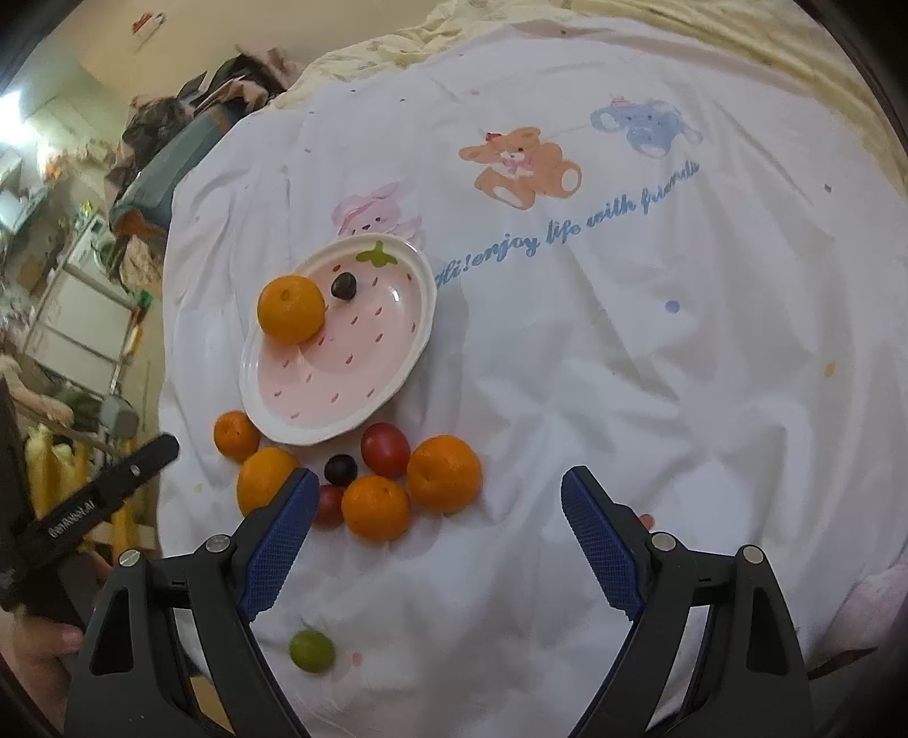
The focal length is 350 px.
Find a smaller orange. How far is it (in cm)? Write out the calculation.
Position in the image: (442, 470)
Endpoints: (444, 435), (444, 513)
Apparent span = 513 − 435 = 78 px
Physical span ≈ 4.5 cm
Depth = focal length × physical span ÷ apparent span = 350 × 4.5 ÷ 78 = 20.2 cm
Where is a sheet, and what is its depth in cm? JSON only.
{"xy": [673, 290], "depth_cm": 19.2}
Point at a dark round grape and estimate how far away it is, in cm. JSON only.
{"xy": [341, 470], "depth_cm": 23.0}
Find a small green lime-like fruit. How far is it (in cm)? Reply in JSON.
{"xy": [313, 654], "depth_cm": 16.1}
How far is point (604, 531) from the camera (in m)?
0.079
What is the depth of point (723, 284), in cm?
17.5
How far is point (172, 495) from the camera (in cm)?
26.4
